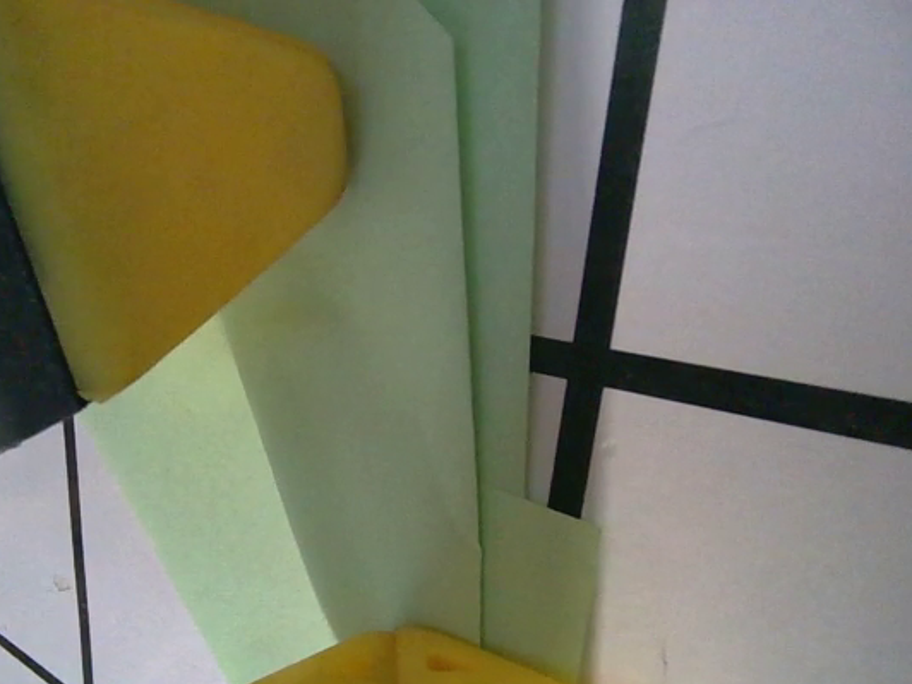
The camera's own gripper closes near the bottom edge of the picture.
- Checking: how far is the green paper @ [544, 570] from my camera right now?
- 7.6 cm
- in gripper-cam coordinates, is the green paper @ [544, 570] an up move or a down move?
- up
- side-to-side offset of the green paper @ [544, 570] from fingertips
- right by 1.6 cm
